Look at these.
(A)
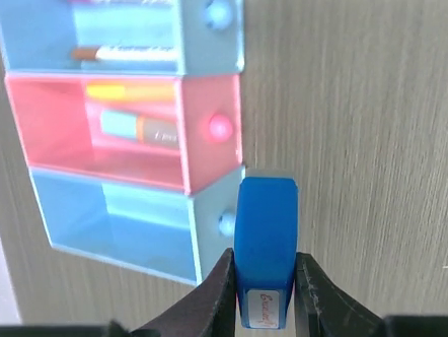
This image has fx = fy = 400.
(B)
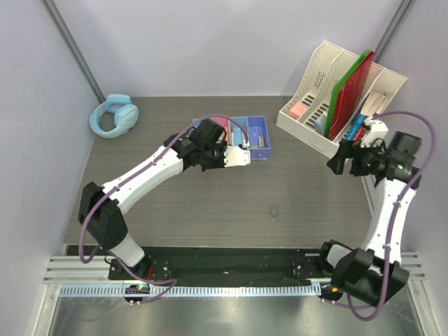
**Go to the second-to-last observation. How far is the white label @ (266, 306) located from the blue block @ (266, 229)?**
2.7 cm

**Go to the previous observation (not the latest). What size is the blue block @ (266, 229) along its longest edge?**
5.5 cm

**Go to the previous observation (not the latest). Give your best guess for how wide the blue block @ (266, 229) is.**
1.9 cm

